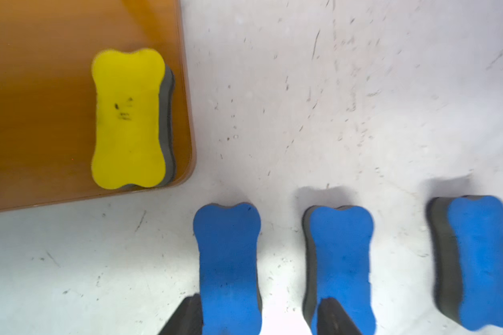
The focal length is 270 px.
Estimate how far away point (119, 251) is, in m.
0.166
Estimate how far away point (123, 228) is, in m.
0.167
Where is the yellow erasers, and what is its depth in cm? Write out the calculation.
Location: (127, 118)
Edge pixels: (132, 52), (133, 185)
Size in pixels = sqrt((133 - 132)**2 + (185 - 52)**2) = 133 px
Physical size ~ 6.7 cm
Depth = focal length * physical size / size in pixels = 270 * 6.7 / 133 = 13.6 cm
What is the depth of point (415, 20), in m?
0.189
